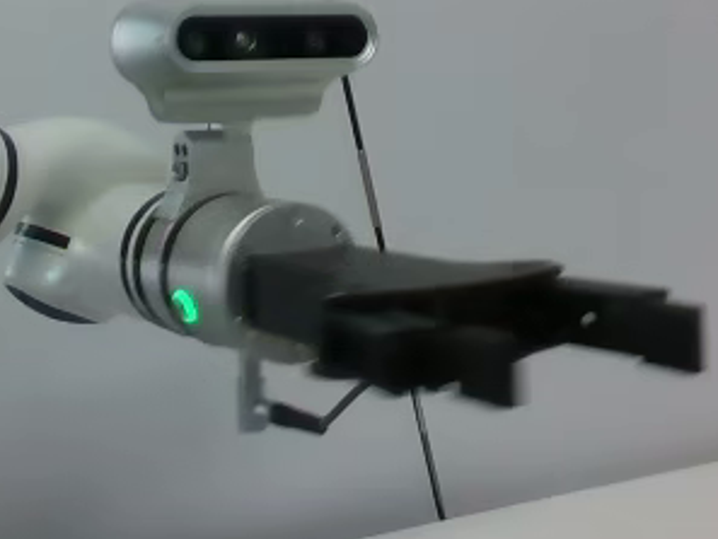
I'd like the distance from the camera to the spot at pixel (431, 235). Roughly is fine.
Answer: Depth: 841 mm.
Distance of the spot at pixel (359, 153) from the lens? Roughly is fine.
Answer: The camera is 832 mm from the spot at pixel (359, 153).
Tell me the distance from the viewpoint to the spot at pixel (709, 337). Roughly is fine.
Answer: Maybe 859 mm.
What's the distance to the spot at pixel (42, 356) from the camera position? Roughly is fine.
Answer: Roughly 828 mm.
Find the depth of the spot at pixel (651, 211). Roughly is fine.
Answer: 848 mm or so.
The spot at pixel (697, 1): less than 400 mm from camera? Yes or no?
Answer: no
